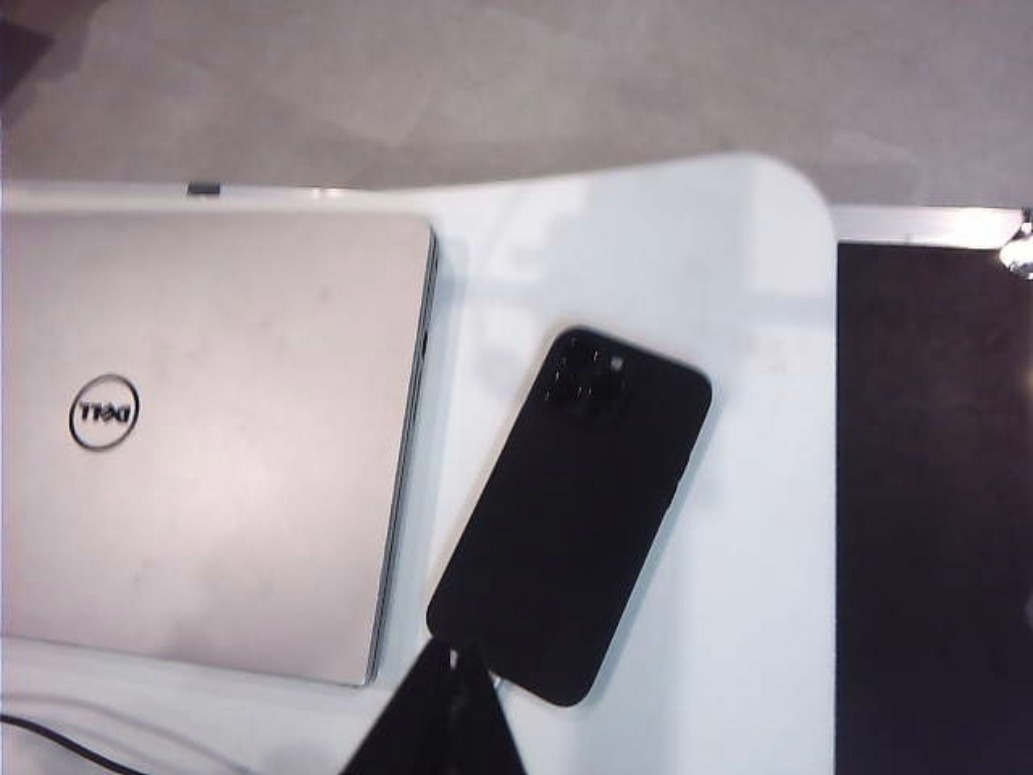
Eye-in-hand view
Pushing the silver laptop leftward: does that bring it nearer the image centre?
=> no
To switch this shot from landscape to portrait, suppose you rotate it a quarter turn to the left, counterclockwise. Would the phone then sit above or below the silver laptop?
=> above
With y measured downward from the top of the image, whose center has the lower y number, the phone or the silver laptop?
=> the silver laptop
